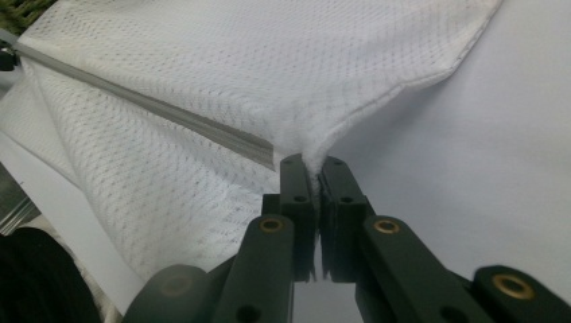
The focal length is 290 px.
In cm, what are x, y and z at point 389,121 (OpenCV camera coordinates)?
(6.9, -2.6, 19.1)

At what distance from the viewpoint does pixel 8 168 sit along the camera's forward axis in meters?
0.254

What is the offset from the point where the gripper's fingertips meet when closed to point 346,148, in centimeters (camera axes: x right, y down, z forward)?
(3.1, -1.5, 7.6)

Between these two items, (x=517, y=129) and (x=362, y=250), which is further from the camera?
(x=517, y=129)

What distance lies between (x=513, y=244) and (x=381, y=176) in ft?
0.226

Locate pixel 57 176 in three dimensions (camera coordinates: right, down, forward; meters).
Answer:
(-0.184, 0.013, 0.234)

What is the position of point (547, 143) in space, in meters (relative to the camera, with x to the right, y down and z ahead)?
(0.143, -0.010, 0.158)

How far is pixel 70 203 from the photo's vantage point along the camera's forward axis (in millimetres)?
215

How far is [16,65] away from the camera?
0.319 metres

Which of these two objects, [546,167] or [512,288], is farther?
[546,167]

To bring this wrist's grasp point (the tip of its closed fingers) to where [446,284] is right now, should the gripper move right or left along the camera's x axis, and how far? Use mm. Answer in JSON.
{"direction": "right", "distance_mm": 20}

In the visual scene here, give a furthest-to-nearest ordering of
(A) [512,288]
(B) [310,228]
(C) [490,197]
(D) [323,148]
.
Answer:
(C) [490,197] → (D) [323,148] → (B) [310,228] → (A) [512,288]

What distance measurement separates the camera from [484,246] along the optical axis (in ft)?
0.458

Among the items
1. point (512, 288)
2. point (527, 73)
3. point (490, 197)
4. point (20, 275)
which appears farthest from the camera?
point (20, 275)

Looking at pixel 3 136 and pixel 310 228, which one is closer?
pixel 310 228

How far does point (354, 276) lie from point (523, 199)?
0.403ft

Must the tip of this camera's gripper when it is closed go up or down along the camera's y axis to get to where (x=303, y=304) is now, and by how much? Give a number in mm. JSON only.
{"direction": "down", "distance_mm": 64}

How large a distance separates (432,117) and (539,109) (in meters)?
0.057

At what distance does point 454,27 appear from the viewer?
8.03 inches

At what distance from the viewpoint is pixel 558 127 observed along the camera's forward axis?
0.161m

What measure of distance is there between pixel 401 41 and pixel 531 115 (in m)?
0.093

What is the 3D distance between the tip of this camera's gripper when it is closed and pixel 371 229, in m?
0.046

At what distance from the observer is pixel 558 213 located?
0.139 m

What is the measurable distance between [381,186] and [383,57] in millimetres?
95

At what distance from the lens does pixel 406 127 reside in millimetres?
186

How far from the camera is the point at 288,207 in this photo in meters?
0.078
